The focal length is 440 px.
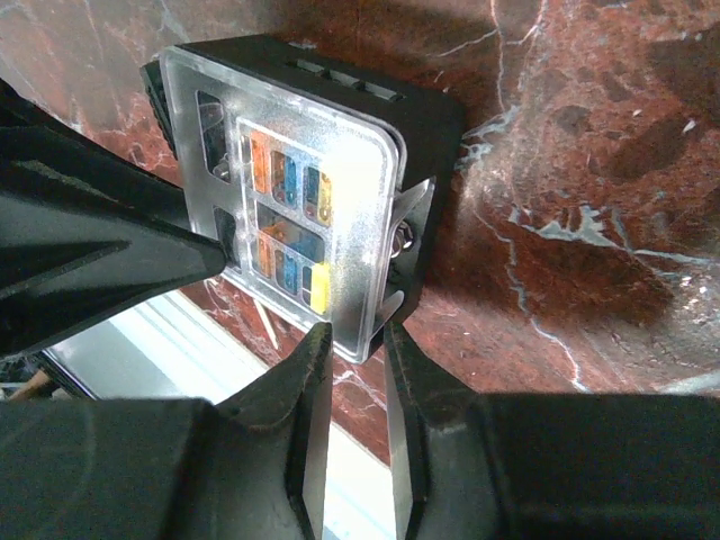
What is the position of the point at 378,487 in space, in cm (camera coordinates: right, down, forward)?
(0.9, 12.4, 25.6)

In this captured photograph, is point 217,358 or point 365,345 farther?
point 217,358

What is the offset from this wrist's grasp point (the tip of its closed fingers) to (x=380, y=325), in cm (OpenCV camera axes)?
(1.1, -0.2, -1.1)

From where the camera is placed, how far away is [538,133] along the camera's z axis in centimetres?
11.3

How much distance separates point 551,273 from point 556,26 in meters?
0.07

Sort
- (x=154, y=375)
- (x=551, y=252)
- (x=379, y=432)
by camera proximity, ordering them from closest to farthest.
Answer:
(x=551, y=252) → (x=379, y=432) → (x=154, y=375)

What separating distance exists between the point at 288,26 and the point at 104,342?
460 millimetres

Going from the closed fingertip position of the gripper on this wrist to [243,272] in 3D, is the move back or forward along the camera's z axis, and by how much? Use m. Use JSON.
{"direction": "forward", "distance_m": 0.020}

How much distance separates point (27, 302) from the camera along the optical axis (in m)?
0.14

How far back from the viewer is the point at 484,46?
0.11 m

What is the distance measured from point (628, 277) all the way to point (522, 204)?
3.4cm

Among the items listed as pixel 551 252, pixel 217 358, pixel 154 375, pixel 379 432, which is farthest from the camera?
pixel 154 375

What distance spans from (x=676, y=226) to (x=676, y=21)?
0.145 ft

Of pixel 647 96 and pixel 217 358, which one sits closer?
pixel 647 96

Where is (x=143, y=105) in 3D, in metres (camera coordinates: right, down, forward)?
(-0.109, -0.083, 0.217)

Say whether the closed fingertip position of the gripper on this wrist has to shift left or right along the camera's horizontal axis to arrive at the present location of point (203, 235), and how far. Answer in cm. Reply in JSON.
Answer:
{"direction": "left", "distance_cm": 5.7}

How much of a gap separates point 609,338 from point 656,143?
0.185 ft

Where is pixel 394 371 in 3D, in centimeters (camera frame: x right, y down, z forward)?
(0.7, 2.1, 9.5)

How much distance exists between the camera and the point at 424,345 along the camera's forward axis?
0.18 meters

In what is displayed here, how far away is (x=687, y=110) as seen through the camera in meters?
0.09

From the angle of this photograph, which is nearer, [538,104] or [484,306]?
[538,104]

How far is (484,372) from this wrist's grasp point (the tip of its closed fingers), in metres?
0.06

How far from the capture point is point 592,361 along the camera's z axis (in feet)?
0.44

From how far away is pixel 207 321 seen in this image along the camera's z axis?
29.2 cm

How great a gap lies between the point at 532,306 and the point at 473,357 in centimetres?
3.5

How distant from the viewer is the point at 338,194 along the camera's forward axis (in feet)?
0.38

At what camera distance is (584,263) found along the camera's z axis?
122 millimetres
